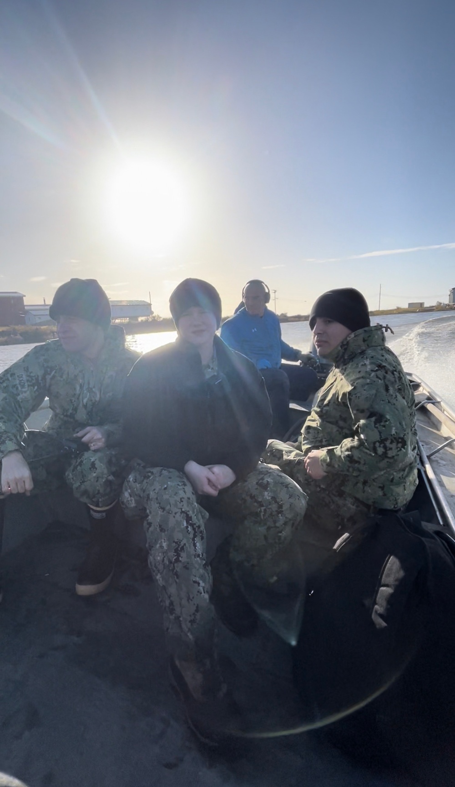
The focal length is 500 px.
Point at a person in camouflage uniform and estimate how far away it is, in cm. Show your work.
Position in the image: (202, 477)
Edges: (193, 279), (212, 735)
Apparent size = sqrt((212 - 193)^2 + (735 - 279)^2) = 456 px
Real size ≈ 151.7 cm
Distance = focal length * real size / apparent size = 500 * 151.7 / 456 = 166.3 cm
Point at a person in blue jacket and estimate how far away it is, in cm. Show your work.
Position in the image: (270, 354)
Edges: (243, 288), (287, 430)
Apparent size = sqrt((287 - 243)^2 + (430 - 288)^2) = 149 px
Real size ≈ 103.9 cm
Distance = focal length * real size / apparent size = 500 * 103.9 / 149 = 348.7 cm
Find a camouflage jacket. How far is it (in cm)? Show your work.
Position in the image: (365, 422)
Edges: (357, 331), (373, 504)
Apparent size = sqrt((373 - 357)^2 + (504 - 331)^2) = 174 px
Real size ≈ 53.9 cm
Distance = focal length * real size / apparent size = 500 * 53.9 / 174 = 154.9 cm
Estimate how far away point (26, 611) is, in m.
1.707
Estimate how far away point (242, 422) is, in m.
1.732
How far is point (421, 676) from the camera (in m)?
1.144
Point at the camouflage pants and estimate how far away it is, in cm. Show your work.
Position in the image: (185, 541)
Edges: (160, 600), (270, 466)
Apparent size = sqrt((270 - 160)^2 + (600 - 466)^2) = 173 px
Real size ≈ 51.5 cm
Distance = focal length * real size / apparent size = 500 * 51.5 / 173 = 148.8 cm
